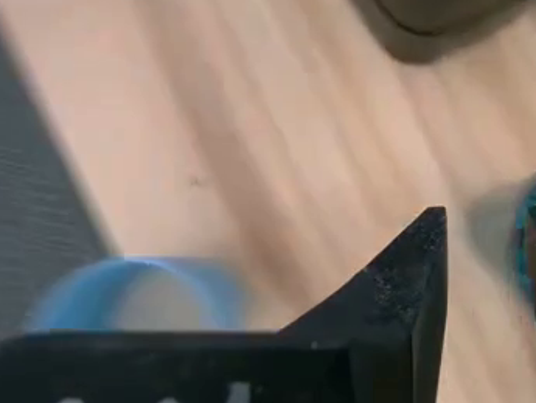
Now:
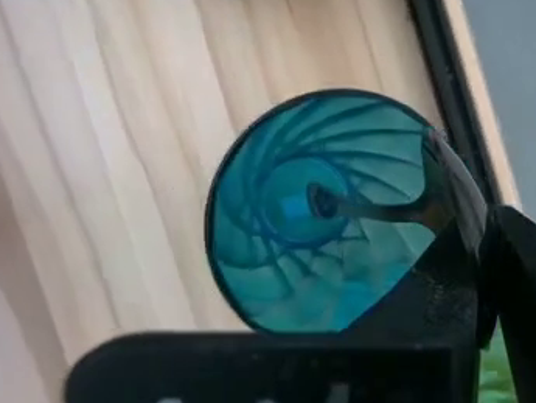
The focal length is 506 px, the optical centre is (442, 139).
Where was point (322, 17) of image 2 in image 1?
[499, 69]
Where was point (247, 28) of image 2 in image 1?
[442, 92]
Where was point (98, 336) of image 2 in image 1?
hidden
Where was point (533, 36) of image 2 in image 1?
out of view
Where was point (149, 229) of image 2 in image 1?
hidden
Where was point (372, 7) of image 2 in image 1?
out of view
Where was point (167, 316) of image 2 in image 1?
hidden
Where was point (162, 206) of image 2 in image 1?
hidden
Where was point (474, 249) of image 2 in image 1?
on the gripper
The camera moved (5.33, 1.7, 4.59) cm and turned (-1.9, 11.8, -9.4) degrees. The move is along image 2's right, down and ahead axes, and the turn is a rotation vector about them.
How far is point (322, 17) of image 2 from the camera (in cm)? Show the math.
In image 1: (499, 69)
Lens distortion: small
Corrected for the turn = (499, 69) rotated by (1.9, -11.8, 9.4) degrees = (407, 54)
Shift in x = 407 - 322 = 85 px
Pixels from centre = 407 - 442 = -35 px
Depth = (focal length · move right - pixels from centre · move ahead) / shift = (506 · 5.33 - (-35) · 4.59) / 85 = (2696.98 - (-160.65)) / 85 = 2857.63 / 85 = 33.6 cm
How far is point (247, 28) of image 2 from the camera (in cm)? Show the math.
In image 1: (442, 92)
Lens distortion: small
Corrected for the turn = (442, 92) rotated by (1.9, -11.8, 9.4) degrees = (346, 66)
Shift in x = 346 - 247 = 99 px
Pixels from centre = 346 - 442 = -96 px
Depth = (focal length · move right - pixels from centre · move ahead) / shift = (506 · 5.33 - (-96) · 4.59) / 99 = (2696.98 - (-440.64)) / 99 = 3137.62 / 99 = 31.7 cm
